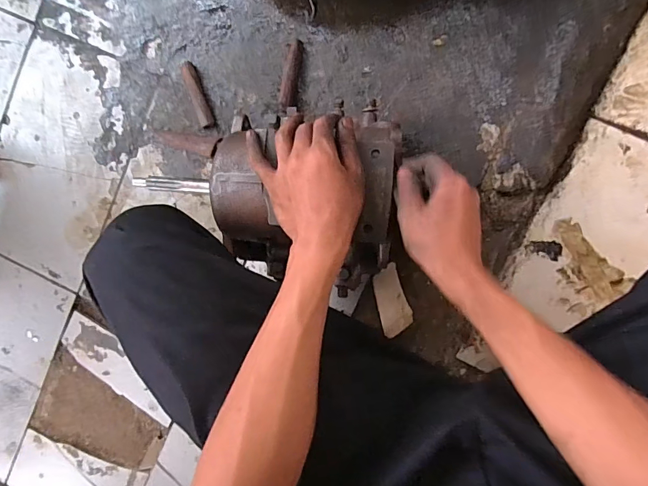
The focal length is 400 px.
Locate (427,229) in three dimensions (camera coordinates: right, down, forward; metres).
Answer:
(0.088, -0.012, 0.353)

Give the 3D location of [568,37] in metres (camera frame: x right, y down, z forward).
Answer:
(0.331, -0.279, 0.568)

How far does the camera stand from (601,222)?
0.606 meters

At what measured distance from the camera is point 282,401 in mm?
301

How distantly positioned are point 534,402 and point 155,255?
339 millimetres

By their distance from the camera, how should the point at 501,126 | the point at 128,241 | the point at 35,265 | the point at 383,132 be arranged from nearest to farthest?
the point at 128,241 < the point at 383,132 < the point at 501,126 < the point at 35,265

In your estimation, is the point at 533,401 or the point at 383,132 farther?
the point at 383,132

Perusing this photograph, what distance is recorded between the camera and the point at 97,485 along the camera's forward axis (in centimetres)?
68.7

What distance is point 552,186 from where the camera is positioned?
1.970ft

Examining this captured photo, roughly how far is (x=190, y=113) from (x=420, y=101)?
0.363 meters

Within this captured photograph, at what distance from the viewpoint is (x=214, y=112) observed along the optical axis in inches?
25.02

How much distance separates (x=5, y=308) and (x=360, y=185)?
706mm

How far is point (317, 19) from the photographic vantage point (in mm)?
614

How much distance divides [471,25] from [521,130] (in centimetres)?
16.9

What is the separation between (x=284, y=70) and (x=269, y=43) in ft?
0.202

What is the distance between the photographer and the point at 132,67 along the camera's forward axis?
647 mm

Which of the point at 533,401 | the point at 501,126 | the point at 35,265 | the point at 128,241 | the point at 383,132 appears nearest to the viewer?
the point at 533,401

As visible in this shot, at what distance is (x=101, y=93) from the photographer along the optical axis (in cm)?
65.5

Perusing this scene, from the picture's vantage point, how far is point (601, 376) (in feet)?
0.983

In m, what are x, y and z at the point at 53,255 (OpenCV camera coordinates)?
(-0.479, 0.022, 0.679)

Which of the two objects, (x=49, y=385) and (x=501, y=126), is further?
(x=49, y=385)

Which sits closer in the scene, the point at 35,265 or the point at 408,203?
the point at 408,203

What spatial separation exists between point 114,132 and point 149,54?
14.0 cm
